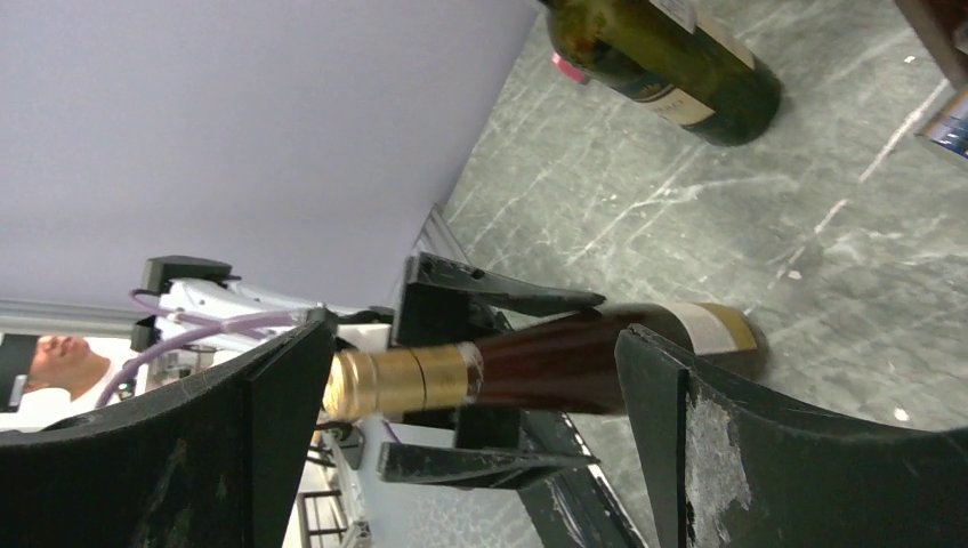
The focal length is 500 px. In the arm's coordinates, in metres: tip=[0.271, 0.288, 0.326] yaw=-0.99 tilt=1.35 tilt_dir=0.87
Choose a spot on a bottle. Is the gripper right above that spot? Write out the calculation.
Bottle: at (650, 46)
Spot straight below the gripper: (856, 392)
Offset right in the image ≈ -0.018 m
Offset up in the image ≈ 0.211 m
Image right, in the arm's axes = (cos(yaw), sin(yaw)) = (cos(-0.99), sin(-0.99)) = (0.549, -0.836)
Image up, in the arm's axes = (-sin(yaw), cos(yaw)) = (0.836, 0.549)
Move = offset right × image right + offset up × image up = -0.018 × (0.549, -0.836) + 0.211 × (0.836, 0.549) = (0.167, 0.131) m
New position = tip + move = (0.271, 0.288) + (0.167, 0.131) = (0.438, 0.419) m
Distance to move = √(0.167² + 0.131²) = 0.212 m
Lined up (within 0.02 m)? 0.212 ≥ 0.02, so no
